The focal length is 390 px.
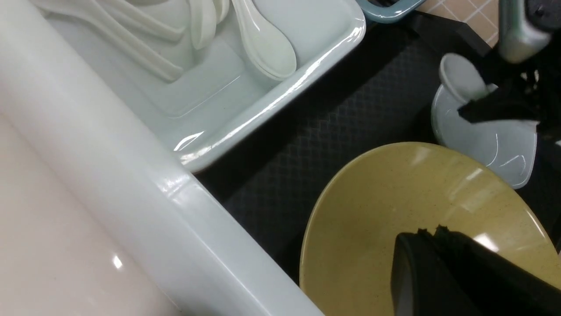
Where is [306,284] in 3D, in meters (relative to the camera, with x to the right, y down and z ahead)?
(0.016, 0.078, 0.254)

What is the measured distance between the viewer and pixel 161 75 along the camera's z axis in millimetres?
357

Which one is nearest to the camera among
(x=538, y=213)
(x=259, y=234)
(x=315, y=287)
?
(x=315, y=287)

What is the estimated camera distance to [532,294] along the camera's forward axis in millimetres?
85

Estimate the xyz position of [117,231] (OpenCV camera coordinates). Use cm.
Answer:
(-11.8, 4.9, 28.4)

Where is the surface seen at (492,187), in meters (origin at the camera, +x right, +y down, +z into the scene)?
(0.179, 0.021, 0.340)

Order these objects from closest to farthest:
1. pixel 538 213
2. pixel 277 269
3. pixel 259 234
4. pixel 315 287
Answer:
pixel 277 269
pixel 315 287
pixel 259 234
pixel 538 213

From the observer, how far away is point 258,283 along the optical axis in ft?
0.612

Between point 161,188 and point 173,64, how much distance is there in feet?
0.682

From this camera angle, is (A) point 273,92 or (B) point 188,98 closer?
(A) point 273,92

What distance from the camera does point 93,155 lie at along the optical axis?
209mm

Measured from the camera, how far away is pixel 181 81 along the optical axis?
1.211 feet

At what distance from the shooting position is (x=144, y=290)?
11.69 inches

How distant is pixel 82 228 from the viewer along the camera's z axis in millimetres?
302

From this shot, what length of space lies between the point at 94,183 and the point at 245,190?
13.5cm

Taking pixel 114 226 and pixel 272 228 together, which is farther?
pixel 272 228

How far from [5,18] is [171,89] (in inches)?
6.63

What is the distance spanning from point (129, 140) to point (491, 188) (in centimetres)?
29.5

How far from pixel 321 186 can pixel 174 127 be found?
0.145 meters

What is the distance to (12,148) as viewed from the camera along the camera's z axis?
309 millimetres

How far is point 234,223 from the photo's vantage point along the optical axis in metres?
0.195

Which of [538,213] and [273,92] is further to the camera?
[538,213]

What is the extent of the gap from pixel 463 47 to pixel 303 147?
25.0cm
